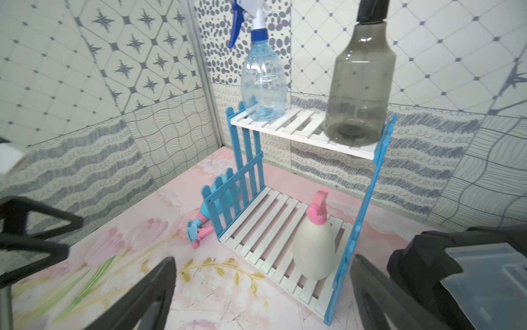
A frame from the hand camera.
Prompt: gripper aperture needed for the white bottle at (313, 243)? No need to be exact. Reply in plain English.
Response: The breadth of the white bottle at (313, 243) is about 7 centimeters.

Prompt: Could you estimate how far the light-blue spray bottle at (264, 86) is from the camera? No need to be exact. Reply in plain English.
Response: The distance from the camera to the light-blue spray bottle at (264, 86) is 32 centimeters.

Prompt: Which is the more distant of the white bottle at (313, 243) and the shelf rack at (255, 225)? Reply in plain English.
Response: Between the white bottle at (313, 243) and the shelf rack at (255, 225), the object deeper in the scene is the shelf rack.

